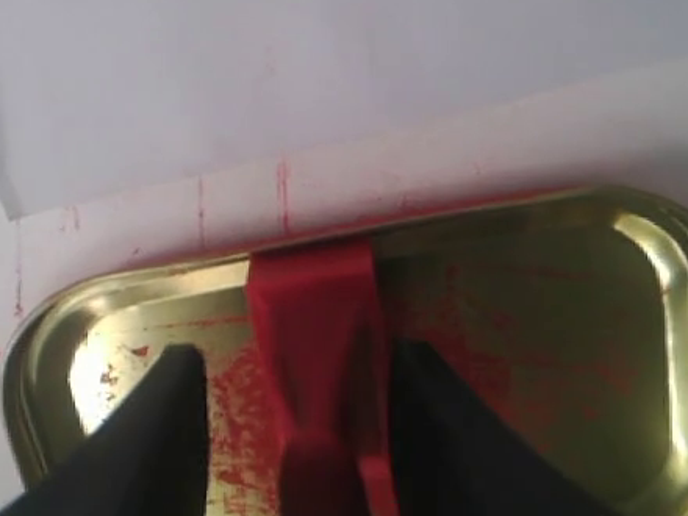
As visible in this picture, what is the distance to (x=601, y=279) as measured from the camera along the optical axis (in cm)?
14.5

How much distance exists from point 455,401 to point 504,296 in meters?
0.046

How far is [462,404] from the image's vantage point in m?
0.102

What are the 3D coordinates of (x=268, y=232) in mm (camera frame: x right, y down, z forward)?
(-14, -5, 140)

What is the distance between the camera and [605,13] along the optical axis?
130 mm

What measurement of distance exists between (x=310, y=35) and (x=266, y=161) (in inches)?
0.93

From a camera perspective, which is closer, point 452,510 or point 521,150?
point 452,510

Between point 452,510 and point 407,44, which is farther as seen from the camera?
point 407,44

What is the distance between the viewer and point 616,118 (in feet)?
0.448

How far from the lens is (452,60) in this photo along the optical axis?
13.1 centimetres

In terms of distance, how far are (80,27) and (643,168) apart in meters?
0.101

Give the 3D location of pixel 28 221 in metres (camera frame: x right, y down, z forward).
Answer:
(-0.057, -0.007, 0.137)

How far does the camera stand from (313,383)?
124 millimetres

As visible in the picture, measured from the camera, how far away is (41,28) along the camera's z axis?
0.409 ft

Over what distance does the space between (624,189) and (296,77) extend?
61 mm

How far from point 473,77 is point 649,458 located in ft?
0.271

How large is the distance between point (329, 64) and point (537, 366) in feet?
0.226

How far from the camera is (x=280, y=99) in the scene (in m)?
0.132

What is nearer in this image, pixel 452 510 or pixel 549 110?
pixel 452 510

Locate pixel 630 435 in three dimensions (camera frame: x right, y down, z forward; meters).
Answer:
(0.055, 0.034, 0.157)

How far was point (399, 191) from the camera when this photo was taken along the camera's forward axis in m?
0.139
